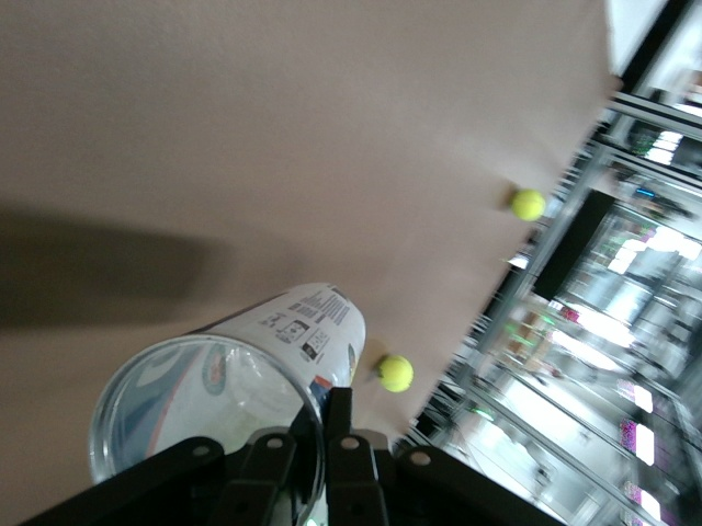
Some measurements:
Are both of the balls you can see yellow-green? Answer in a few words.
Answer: Yes, both are.
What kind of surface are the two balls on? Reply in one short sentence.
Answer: They are on a plain, flat, brownish surface.
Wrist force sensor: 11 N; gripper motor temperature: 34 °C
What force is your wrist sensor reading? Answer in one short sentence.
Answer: My wrist force sensor reads 11 N.
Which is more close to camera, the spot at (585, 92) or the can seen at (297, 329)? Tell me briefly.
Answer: The can seen at (297, 329), it seems.
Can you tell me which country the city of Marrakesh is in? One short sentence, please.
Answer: Marrakesh is in Morocco.
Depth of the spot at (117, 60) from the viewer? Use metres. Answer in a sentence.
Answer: It's roughly 0.217 m from the lens.
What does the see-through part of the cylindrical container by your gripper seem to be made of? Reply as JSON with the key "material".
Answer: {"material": "clear plastic"}
